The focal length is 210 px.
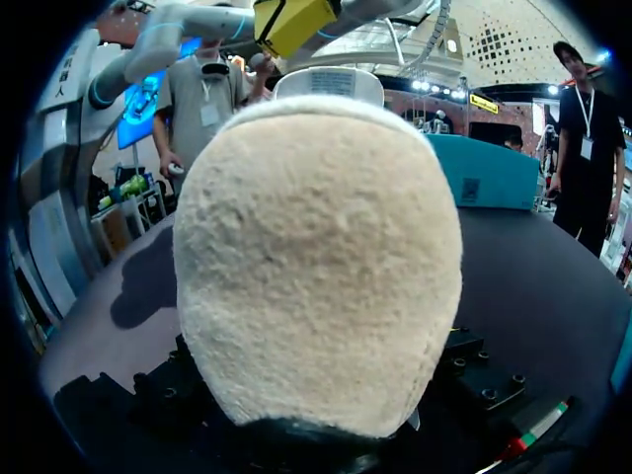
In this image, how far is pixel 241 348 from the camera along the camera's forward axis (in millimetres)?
42

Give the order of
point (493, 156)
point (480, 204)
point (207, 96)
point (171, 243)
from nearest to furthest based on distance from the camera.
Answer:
1. point (171, 243)
2. point (493, 156)
3. point (480, 204)
4. point (207, 96)

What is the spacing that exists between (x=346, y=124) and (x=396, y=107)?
21.865 feet

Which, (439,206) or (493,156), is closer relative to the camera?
(439,206)

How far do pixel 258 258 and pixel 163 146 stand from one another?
3.023 feet

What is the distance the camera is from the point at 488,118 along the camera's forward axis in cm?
385.3

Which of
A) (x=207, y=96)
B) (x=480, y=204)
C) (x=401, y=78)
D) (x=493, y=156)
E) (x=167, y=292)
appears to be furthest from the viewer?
(x=401, y=78)

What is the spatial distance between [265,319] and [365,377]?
28 millimetres

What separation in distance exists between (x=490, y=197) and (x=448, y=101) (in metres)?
6.461

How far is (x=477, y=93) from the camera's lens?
11.574ft

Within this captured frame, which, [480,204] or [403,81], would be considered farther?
[403,81]

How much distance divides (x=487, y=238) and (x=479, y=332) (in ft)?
0.607

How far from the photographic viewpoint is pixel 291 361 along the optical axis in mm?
41

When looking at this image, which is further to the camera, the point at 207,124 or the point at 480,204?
the point at 207,124

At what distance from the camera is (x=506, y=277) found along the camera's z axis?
162mm

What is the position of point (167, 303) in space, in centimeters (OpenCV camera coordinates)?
(-15.9, 5.9, 15.1)

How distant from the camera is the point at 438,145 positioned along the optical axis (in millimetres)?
369

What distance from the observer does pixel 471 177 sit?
32.2 centimetres

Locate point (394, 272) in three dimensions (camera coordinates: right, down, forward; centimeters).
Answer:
(1.4, 0.6, 4.4)

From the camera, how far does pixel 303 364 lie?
0.135ft

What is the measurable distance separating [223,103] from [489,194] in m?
0.987

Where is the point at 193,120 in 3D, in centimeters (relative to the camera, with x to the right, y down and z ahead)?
(-56.5, -50.2, 60.7)

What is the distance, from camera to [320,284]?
4.2 centimetres
